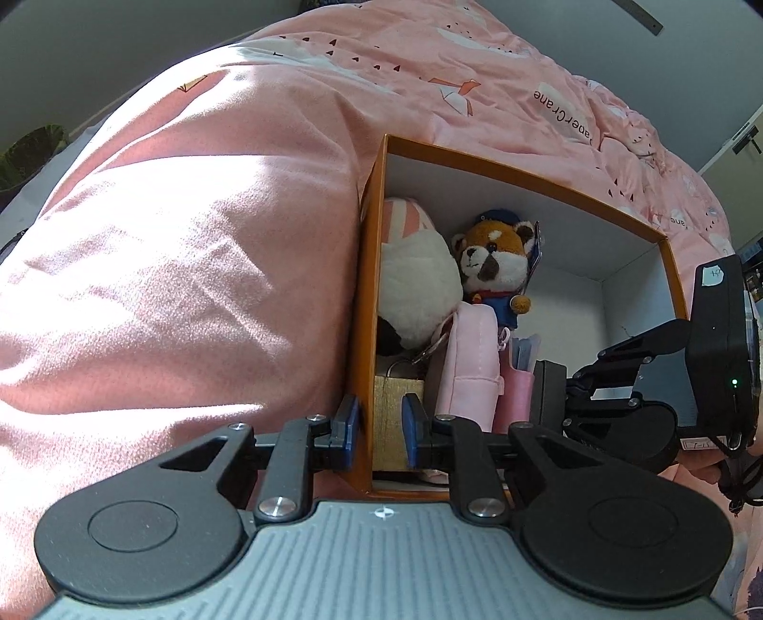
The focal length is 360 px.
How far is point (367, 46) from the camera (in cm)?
44.4
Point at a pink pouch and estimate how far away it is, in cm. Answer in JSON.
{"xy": [470, 390], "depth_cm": 19.5}
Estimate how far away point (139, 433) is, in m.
0.09
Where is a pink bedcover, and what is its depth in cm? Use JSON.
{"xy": [184, 270], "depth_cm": 13.0}
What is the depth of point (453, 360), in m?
0.21
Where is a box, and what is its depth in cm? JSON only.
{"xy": [605, 283], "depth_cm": 36.8}
